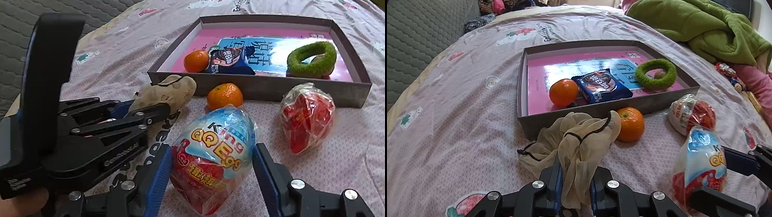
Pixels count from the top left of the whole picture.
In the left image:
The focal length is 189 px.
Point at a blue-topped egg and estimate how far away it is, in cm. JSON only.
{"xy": [215, 155], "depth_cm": 10.5}
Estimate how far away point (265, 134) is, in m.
0.180
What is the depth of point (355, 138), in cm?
15.5
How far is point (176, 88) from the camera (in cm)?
19.2
